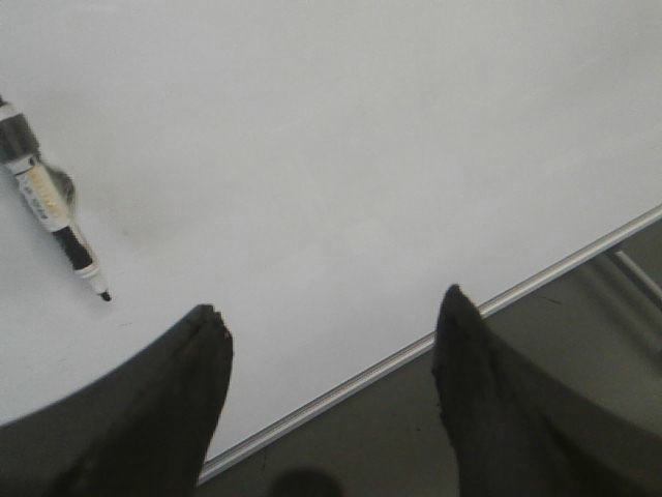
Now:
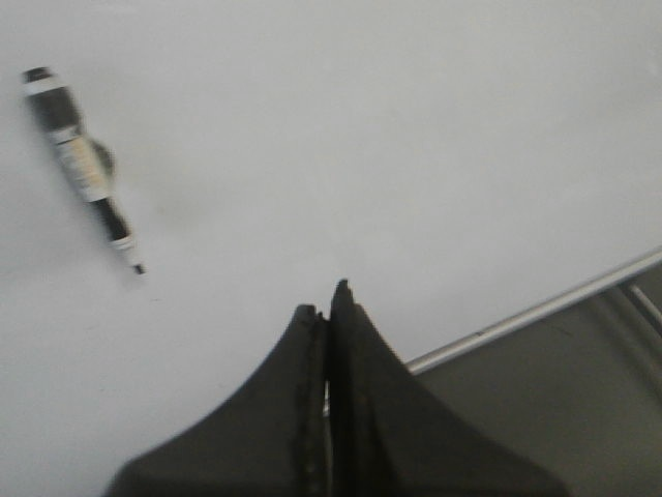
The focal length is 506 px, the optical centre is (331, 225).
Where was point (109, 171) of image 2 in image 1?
[69, 198]
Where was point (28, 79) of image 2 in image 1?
out of view
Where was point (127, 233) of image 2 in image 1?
[91, 261]
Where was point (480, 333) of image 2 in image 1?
hidden
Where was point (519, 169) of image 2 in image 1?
[491, 155]
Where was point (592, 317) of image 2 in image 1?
[579, 284]
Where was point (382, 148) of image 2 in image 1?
[349, 148]
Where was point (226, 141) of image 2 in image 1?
[187, 156]
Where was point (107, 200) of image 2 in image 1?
[68, 228]
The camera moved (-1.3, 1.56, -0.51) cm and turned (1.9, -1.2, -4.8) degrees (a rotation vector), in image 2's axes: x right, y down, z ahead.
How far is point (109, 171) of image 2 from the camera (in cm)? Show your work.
Same point in image 1: (69, 198)
Lens distortion: small
Without the rotation = (69, 198) rotated by (-1.9, 1.2, 4.8) degrees = (85, 194)
Disparity in x = 85 - 109 = -24 px
Pixels from centre = 85 - 331 = -246 px
Depth = (focal length × move right - pixels from centre × move ahead) / disparity = (506 × (-1.3) - (-246) × (-0.51)) / (-24) = (-657.8 - 125.46) / (-24) = -783.26 / (-24) = 32.6 cm
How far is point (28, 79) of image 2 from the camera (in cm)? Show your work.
Same point in image 1: out of view, so can't triangulate
Estimated depth ≈ 28.5 cm
